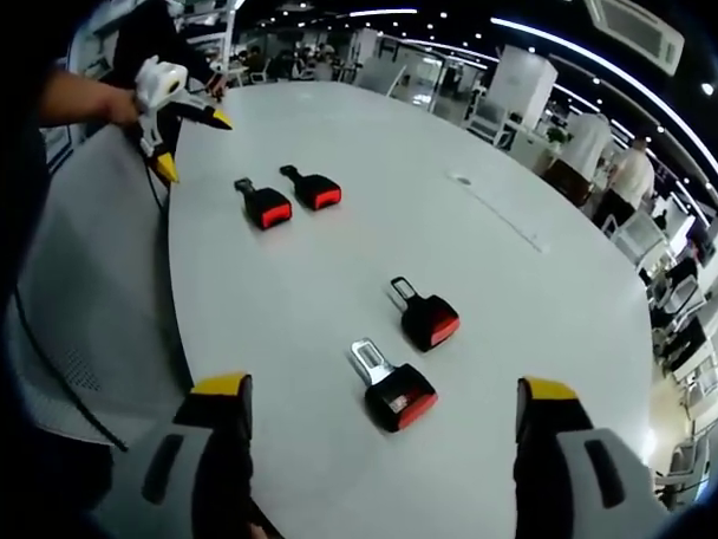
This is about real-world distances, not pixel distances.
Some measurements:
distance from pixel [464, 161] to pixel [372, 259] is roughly 0.546 meters
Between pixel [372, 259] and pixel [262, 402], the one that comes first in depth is pixel [262, 402].
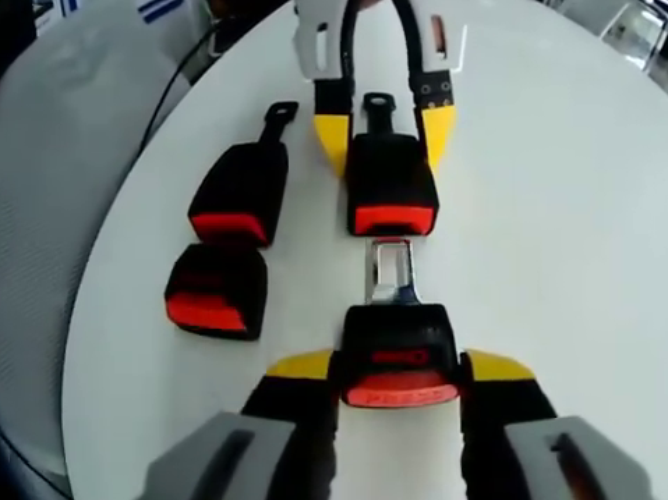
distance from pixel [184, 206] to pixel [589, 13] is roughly 1.692 meters
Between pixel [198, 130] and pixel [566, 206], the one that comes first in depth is pixel [566, 206].
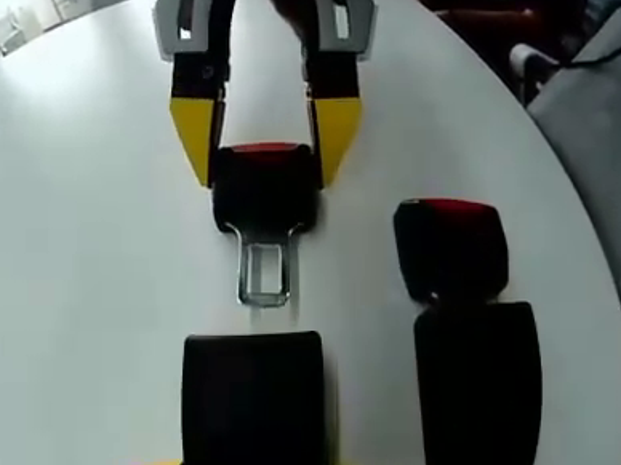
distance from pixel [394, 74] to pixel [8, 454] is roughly 0.358 meters
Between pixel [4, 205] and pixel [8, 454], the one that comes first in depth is pixel [8, 454].
